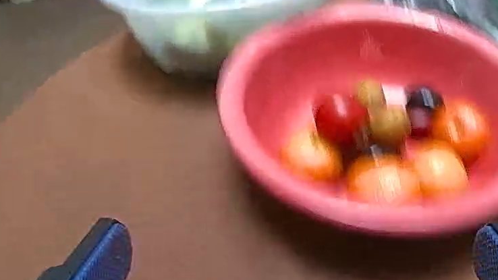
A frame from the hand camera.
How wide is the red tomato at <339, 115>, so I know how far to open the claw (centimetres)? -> approx. 3.0 centimetres
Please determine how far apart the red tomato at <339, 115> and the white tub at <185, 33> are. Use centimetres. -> approx. 13.4 centimetres
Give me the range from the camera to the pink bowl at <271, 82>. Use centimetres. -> approx. 27.7 centimetres
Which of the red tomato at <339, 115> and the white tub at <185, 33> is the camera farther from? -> the white tub
